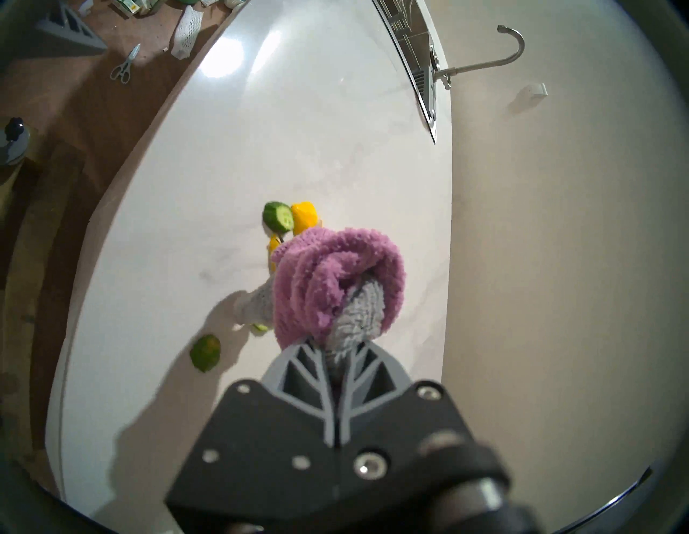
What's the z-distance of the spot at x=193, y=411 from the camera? Looks like 14.8 centimetres.
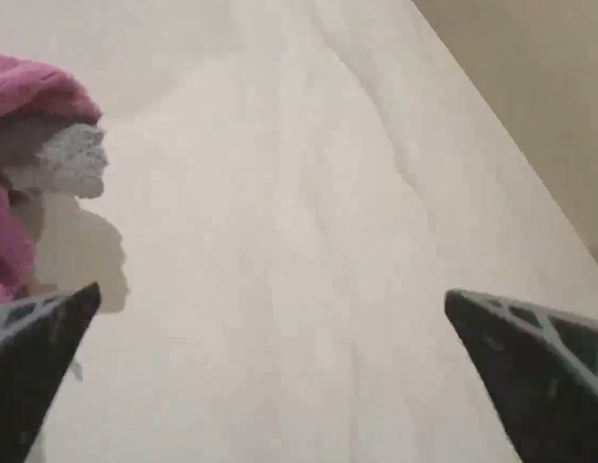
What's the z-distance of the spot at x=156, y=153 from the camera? Looks like 29.2 centimetres.
